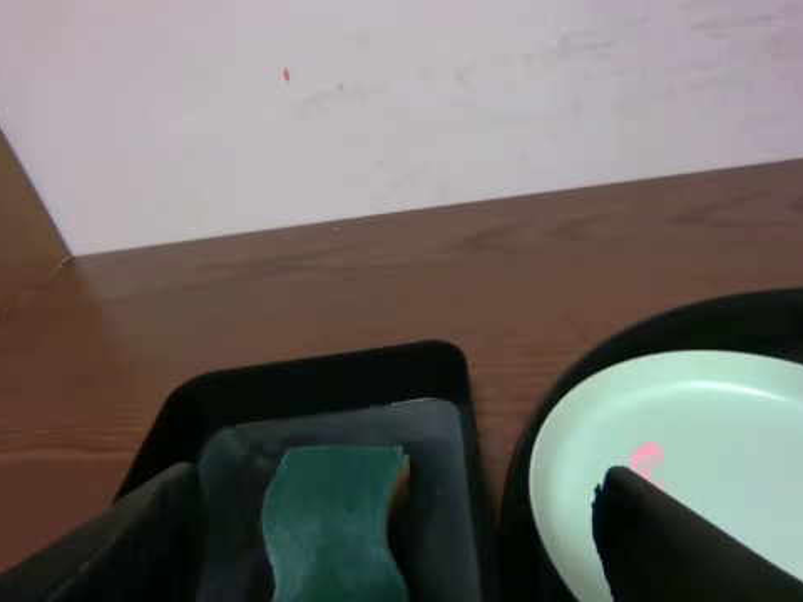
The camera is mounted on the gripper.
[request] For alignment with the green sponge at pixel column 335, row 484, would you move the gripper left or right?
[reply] left
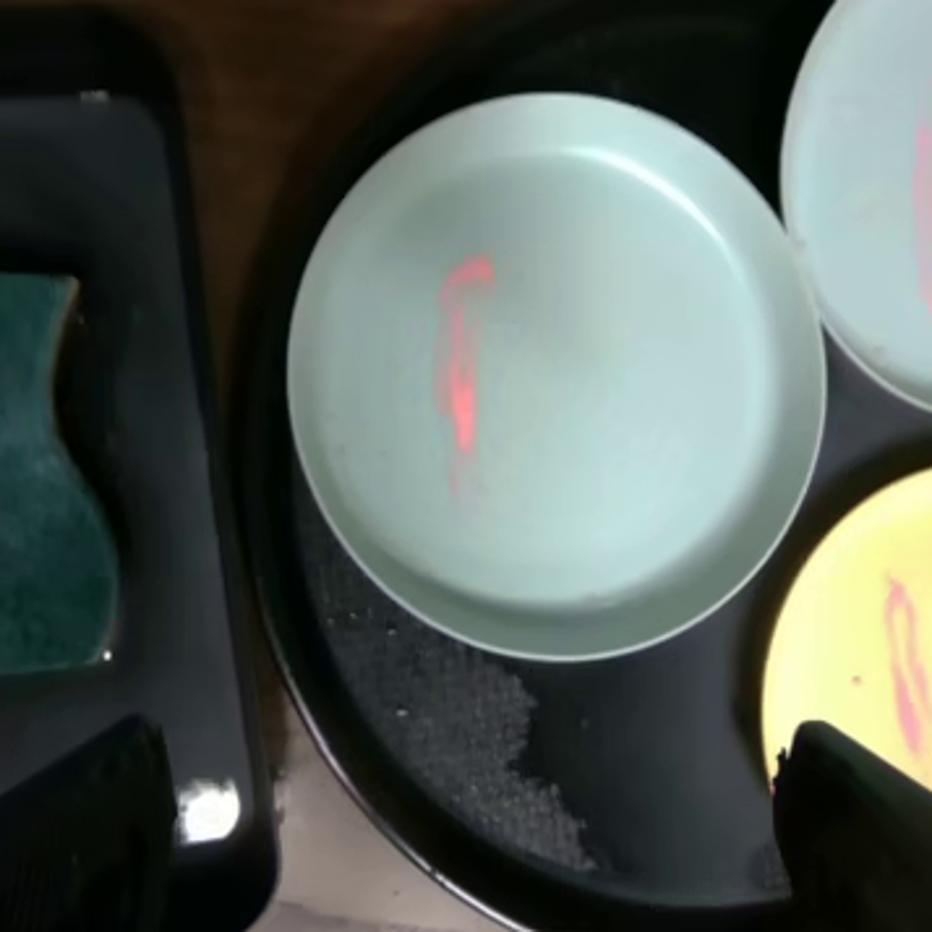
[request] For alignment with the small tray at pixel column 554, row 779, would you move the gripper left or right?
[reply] right
